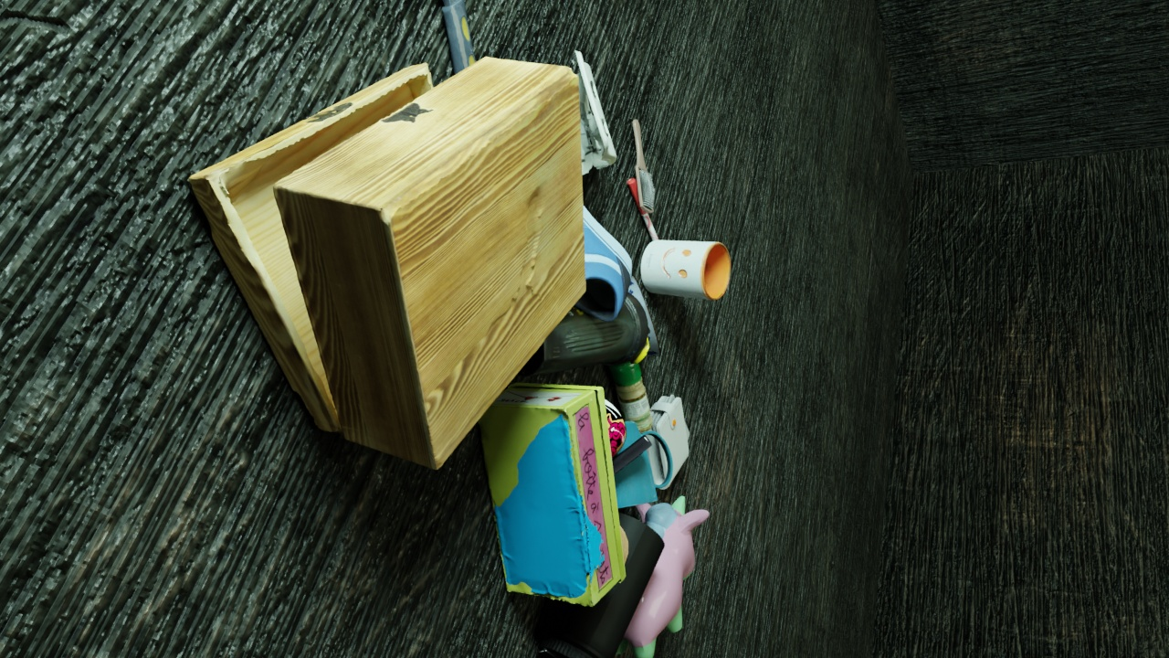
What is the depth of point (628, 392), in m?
1.12
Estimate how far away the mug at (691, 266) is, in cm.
121.4
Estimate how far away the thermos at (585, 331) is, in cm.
97.9
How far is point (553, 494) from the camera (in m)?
0.85
